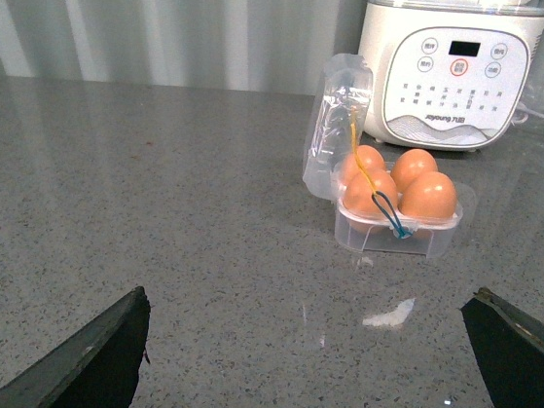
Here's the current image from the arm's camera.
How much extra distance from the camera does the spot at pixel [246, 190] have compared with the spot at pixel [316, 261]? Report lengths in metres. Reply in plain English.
The spot at pixel [246, 190] is farther by 0.100 m.
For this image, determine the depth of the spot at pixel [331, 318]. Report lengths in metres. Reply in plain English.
I'd say 0.257 m.
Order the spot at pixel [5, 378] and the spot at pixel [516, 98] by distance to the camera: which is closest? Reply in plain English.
The spot at pixel [5, 378], I think.
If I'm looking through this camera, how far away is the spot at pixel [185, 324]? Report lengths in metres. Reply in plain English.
I'd estimate 0.248 m.
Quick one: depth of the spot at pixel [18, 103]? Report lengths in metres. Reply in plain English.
It's roughly 0.648 m from the lens.
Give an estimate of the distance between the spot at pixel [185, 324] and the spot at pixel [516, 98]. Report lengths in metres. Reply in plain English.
It comes to 0.454 m.
